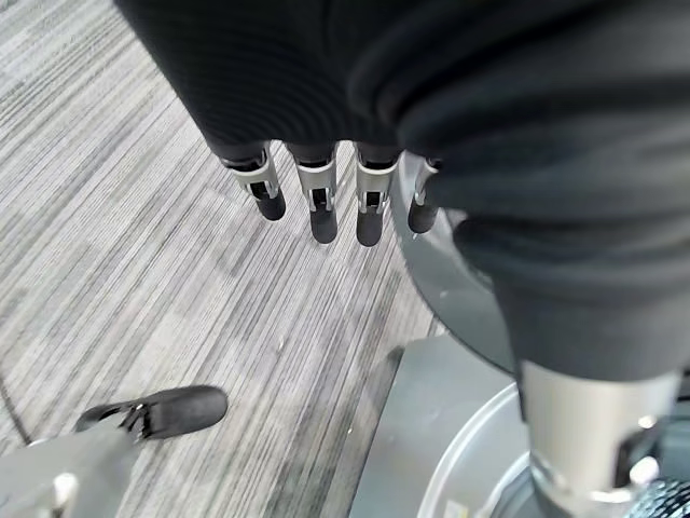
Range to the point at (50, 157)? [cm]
53.3cm.
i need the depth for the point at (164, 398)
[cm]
49.3cm.
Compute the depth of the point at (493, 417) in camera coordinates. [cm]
37.5cm.
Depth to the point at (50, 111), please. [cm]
54.5cm.
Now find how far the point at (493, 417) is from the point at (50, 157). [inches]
29.2in.
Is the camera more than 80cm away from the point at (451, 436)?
No.
